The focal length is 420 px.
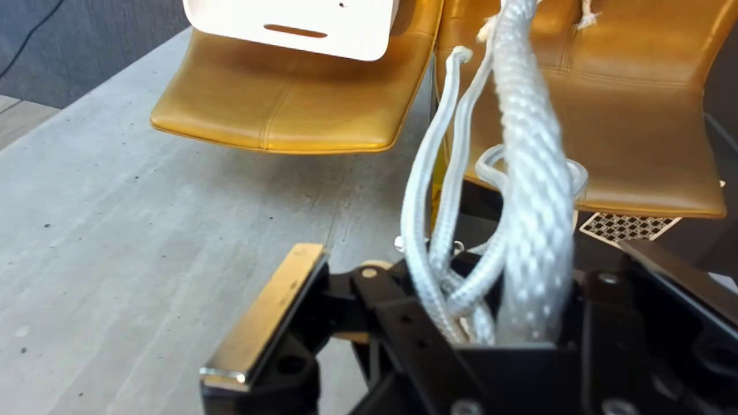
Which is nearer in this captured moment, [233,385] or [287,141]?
[233,385]

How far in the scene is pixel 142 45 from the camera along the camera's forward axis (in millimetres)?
1574

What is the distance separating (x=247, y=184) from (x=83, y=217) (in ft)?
0.804

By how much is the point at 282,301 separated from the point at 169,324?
48.9 cm

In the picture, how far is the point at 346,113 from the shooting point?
1.934ft

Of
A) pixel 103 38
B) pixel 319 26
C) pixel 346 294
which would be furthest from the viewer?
pixel 103 38

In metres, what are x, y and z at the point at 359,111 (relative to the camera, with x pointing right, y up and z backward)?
(-0.012, 0.133, -0.588)

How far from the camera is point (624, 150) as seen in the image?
60.2cm

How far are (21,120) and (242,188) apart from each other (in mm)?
1551

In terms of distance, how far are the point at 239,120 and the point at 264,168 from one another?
0.201 m

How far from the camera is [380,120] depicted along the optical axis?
0.569m

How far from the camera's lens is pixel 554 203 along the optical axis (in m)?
0.128

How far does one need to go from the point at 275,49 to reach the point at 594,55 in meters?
0.506

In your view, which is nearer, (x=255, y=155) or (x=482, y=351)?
(x=482, y=351)

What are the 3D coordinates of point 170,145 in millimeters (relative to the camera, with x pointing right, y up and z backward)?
(-365, 114, -783)

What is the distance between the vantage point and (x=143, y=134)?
793mm

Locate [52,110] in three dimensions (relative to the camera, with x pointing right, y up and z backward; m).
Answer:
(-1.329, 0.408, -1.782)

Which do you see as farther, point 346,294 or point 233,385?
point 346,294

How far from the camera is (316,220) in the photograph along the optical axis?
703mm

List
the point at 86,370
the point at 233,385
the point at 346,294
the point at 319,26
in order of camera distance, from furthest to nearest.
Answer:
the point at 319,26 → the point at 86,370 → the point at 346,294 → the point at 233,385

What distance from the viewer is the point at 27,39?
1614 mm

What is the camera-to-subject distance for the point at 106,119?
31.89 inches

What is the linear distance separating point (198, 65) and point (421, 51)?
0.353 metres
